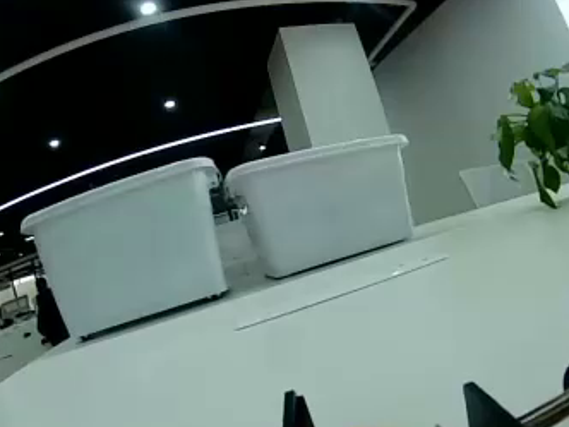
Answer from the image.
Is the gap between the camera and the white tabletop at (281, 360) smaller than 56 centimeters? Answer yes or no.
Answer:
Yes
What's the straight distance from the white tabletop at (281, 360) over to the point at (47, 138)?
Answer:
474.2 centimeters
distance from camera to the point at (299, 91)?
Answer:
312.6 centimeters
